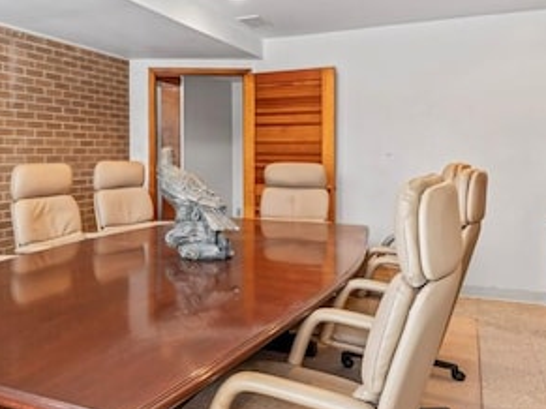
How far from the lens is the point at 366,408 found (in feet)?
4.09

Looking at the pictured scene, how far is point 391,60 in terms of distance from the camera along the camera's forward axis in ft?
16.0

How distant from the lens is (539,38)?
4454 mm

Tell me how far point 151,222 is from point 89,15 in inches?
60.2

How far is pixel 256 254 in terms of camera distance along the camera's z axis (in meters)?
2.66

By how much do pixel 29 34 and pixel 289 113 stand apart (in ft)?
7.96

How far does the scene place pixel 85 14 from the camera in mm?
3278

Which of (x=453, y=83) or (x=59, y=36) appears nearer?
(x=59, y=36)

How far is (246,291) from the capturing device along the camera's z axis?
1955 millimetres

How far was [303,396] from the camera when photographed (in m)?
1.28

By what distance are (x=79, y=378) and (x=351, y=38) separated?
173 inches

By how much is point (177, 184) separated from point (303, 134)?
267cm

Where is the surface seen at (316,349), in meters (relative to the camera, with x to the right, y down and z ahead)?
(0.19, 0.70, 2.76)

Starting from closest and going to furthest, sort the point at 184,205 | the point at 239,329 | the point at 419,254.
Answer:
1. the point at 419,254
2. the point at 239,329
3. the point at 184,205

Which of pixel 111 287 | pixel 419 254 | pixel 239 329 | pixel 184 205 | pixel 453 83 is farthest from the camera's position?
pixel 453 83

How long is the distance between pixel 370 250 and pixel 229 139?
4.20 meters

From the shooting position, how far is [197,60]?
16.7ft

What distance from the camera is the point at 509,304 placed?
15.2 feet

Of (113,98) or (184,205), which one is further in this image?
(113,98)

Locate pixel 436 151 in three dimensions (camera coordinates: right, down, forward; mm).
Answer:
(1376, -491, 4837)

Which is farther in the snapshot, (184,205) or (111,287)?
(184,205)

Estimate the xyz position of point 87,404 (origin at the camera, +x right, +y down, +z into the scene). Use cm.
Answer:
(-38, 39, 107)

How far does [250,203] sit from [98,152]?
61.2 inches
